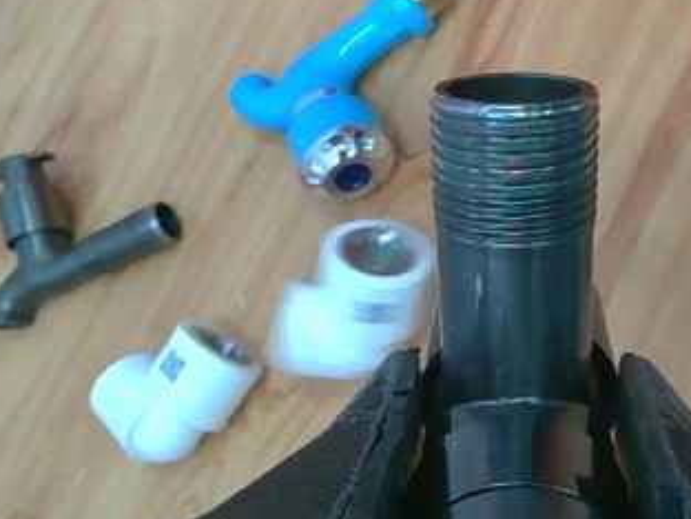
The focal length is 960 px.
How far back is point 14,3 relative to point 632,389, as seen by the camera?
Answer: Looks like 45.3 centimeters.
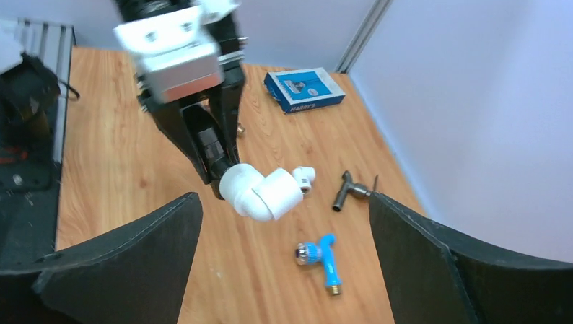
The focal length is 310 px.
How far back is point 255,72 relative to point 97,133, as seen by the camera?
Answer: Looks like 25.9 centimeters.
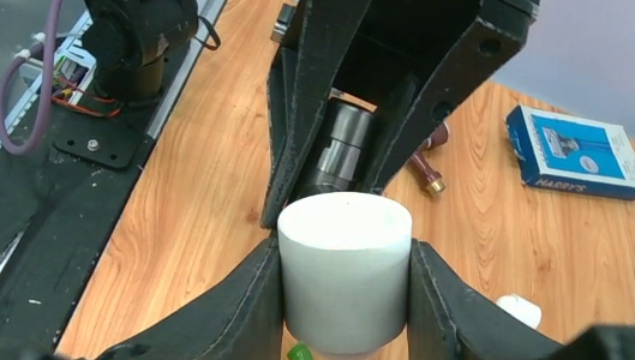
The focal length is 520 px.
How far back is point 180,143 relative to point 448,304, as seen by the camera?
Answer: Looks like 45.0 centimeters.
